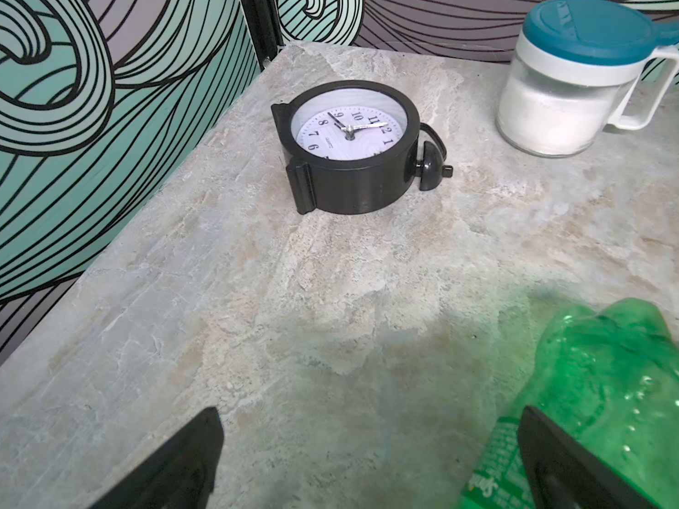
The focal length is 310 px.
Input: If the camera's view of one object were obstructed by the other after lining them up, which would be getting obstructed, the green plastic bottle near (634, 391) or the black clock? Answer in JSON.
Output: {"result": "the black clock"}
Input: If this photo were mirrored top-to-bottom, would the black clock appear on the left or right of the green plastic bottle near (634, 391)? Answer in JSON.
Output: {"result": "left"}
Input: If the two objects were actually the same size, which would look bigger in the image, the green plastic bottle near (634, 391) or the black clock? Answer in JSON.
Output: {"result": "the green plastic bottle"}
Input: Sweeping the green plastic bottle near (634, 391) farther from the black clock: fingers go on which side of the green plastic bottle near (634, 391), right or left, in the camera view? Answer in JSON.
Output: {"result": "left"}
